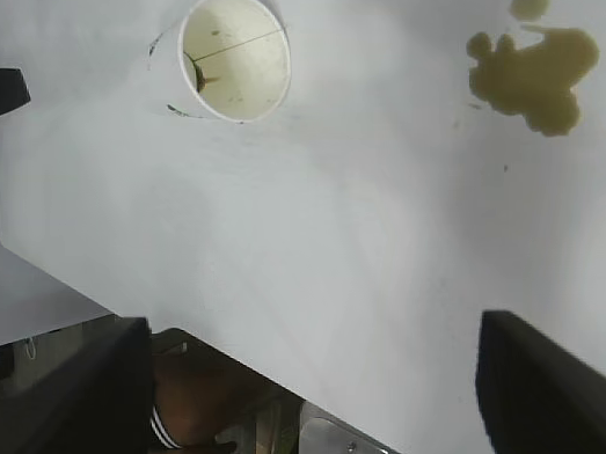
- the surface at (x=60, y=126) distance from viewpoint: 60.2 centimetres.
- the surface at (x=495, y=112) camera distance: 32.1 centimetres.
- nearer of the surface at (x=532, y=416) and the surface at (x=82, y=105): The surface at (x=532, y=416).
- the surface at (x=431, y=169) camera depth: 34.8 centimetres.
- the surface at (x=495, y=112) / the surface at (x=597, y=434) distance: 26.7 centimetres.
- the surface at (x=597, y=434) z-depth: 7.8 centimetres.
